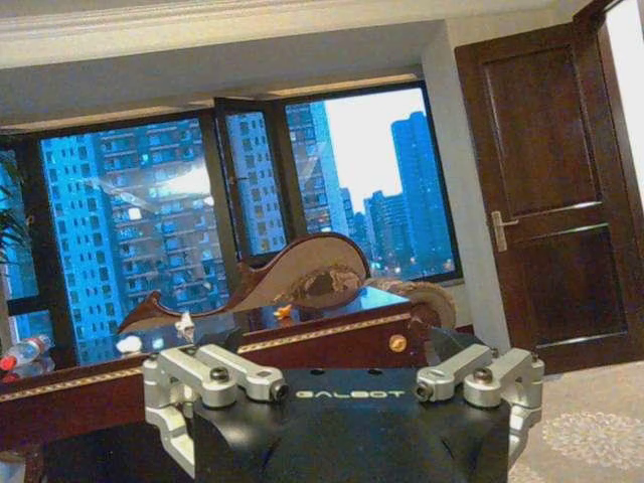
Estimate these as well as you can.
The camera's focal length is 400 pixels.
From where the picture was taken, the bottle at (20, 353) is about 101 centimeters away.
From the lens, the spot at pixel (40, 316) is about 299 centimeters away.
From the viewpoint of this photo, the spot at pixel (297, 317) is 101 centimeters away.
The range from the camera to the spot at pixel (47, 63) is 209 centimeters.
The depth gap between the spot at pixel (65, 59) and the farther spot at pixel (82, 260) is 95 centimeters.
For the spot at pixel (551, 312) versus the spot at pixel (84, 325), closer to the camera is the spot at pixel (551, 312).
